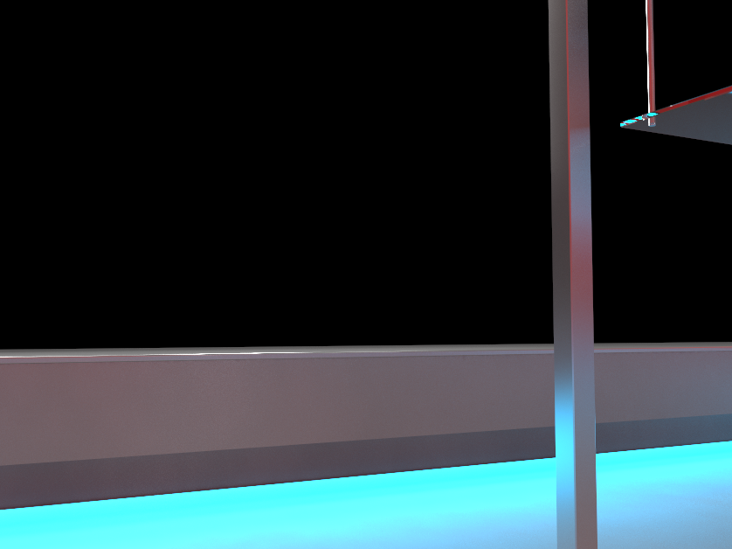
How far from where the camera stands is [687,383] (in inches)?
67.0

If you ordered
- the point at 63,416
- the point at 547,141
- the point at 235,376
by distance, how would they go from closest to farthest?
1. the point at 63,416
2. the point at 235,376
3. the point at 547,141

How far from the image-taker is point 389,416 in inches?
53.8

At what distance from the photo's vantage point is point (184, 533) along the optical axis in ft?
3.60

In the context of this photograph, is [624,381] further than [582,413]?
Yes

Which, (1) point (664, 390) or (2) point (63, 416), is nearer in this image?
(2) point (63, 416)

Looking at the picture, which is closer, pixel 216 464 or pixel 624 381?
pixel 216 464

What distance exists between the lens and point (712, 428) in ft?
6.59

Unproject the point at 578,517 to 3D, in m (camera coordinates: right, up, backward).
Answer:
(0.18, -0.21, -0.65)

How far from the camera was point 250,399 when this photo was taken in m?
1.25

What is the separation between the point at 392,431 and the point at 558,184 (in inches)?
30.6

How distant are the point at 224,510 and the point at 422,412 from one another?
39cm

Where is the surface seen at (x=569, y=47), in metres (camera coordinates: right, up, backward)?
(0.18, 0.20, -0.69)

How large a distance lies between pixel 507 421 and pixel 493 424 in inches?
1.3

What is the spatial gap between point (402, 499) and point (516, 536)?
11.3 inches

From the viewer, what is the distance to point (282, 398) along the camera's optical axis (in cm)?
128

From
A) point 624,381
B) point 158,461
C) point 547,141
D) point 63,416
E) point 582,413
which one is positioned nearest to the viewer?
point 582,413

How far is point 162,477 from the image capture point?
1378mm

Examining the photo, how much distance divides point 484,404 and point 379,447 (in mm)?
252

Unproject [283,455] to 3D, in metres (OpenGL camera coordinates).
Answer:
(-0.16, -0.35, -1.48)

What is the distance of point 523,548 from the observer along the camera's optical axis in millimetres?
1014

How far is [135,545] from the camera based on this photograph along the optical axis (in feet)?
3.39

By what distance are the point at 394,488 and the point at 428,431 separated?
13 centimetres
